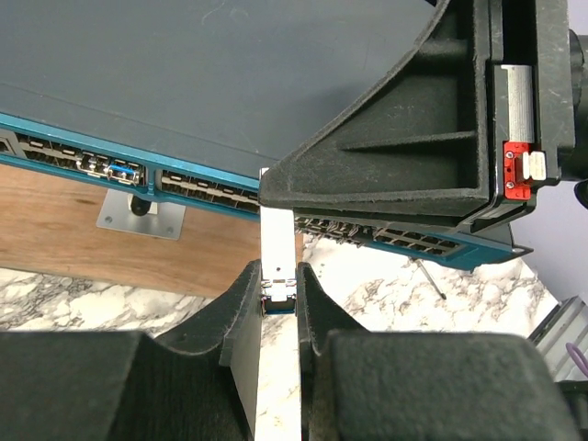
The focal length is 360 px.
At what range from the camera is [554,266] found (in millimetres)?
676

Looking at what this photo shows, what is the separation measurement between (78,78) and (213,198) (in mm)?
89

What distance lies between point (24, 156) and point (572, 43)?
23.9 cm

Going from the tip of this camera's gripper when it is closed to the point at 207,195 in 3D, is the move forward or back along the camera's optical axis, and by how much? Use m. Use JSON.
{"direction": "forward", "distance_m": 0.059}

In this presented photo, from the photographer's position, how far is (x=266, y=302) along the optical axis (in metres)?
0.133

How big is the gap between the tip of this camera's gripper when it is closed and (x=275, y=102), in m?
0.116

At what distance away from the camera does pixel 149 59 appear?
0.197 m

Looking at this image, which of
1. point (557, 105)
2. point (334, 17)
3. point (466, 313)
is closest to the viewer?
point (557, 105)

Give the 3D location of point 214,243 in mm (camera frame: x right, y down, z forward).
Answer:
(-110, 24, 480)

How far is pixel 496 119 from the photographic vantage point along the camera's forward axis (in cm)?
11.6

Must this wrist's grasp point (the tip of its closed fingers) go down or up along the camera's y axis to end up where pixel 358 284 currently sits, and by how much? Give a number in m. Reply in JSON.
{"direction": "down", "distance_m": 0.069}

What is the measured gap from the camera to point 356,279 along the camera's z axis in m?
0.538

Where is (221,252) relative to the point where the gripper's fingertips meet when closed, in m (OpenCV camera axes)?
(-0.093, 0.017, 0.328)

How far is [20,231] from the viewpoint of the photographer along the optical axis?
0.411 meters

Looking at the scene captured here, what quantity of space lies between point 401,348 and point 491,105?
0.115 m

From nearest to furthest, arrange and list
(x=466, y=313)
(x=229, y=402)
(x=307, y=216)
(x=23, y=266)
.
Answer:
1. (x=229, y=402)
2. (x=307, y=216)
3. (x=23, y=266)
4. (x=466, y=313)

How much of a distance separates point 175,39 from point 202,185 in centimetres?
9.1

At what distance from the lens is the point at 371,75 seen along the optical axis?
262 mm

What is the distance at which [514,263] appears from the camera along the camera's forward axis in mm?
663

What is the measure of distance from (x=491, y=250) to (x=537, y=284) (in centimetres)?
53.1

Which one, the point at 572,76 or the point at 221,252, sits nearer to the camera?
the point at 572,76

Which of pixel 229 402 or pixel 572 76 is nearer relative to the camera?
pixel 229 402

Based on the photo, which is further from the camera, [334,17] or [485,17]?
[334,17]

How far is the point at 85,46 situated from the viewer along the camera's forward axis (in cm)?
18.6

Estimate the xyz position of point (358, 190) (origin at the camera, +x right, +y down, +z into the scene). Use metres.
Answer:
(0.023, -0.013, 0.135)

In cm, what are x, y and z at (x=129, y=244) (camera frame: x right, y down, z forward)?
(-20.8, 2.4, 44.3)
